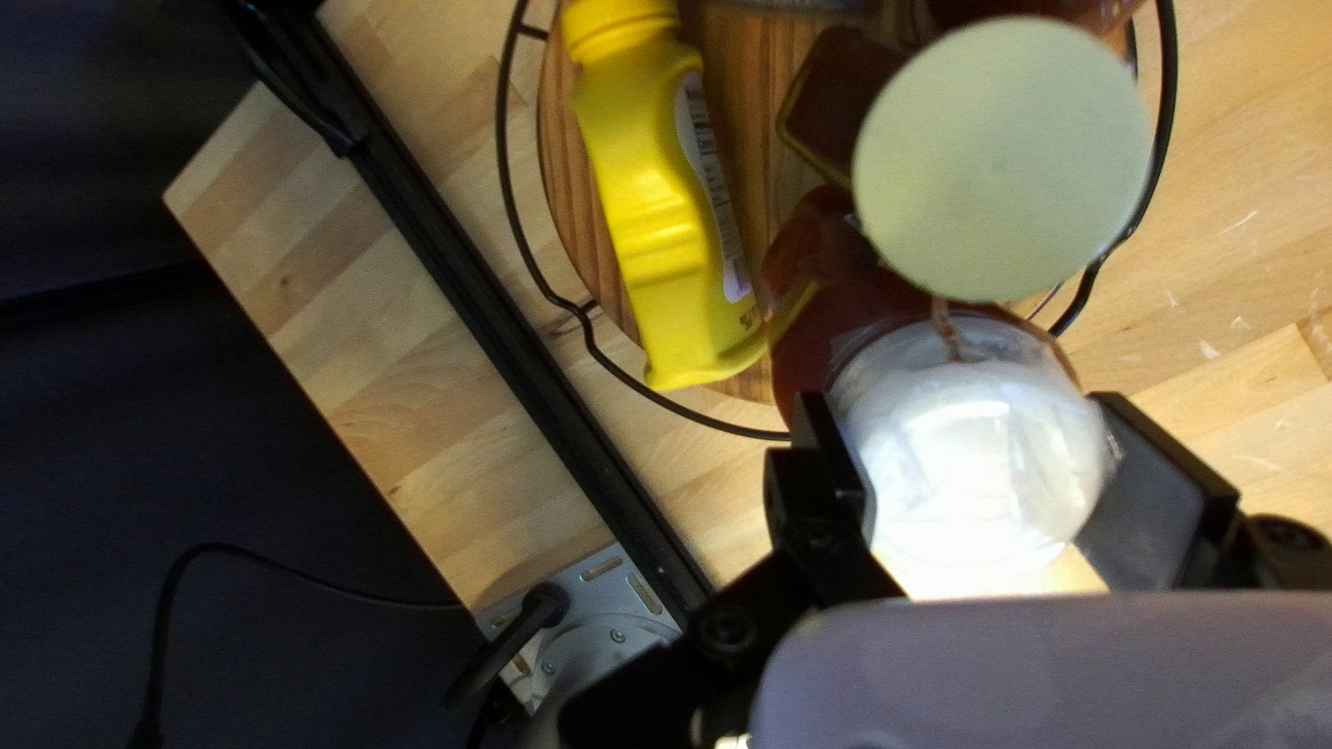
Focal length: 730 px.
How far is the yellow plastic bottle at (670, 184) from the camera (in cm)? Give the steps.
True size ≈ 4.3 cm
Opposite edges: (601, 201), (721, 172)
Apparent size = √((721 - 601)² + (201 - 172)²) = 123 px
Depth = focal length · true size / apparent size = 730 · 4.3 / 123 = 25.5 cm
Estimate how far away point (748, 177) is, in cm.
29.8
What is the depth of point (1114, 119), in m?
0.088
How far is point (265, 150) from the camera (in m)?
0.392
